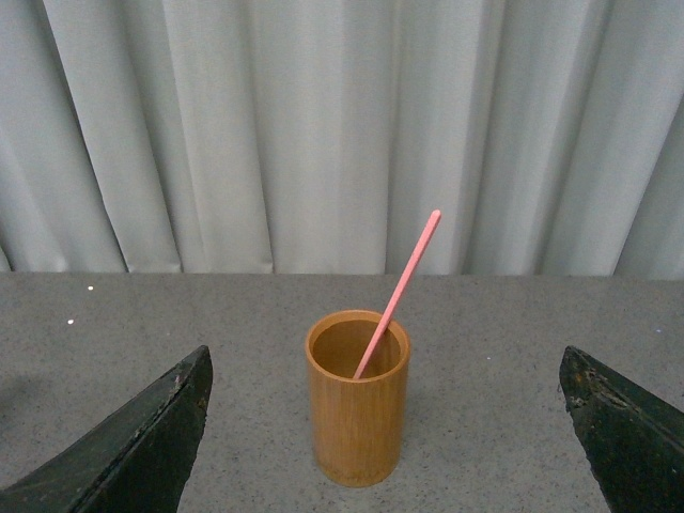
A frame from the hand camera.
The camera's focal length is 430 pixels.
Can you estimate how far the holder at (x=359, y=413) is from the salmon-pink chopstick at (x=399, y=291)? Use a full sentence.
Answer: The vector from the salmon-pink chopstick to the holder has a length of 0.096 m.
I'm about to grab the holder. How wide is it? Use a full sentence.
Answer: The width of the holder is 0.072 m.
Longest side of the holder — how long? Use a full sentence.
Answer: The estimate for the length of the holder is 0.147 m.
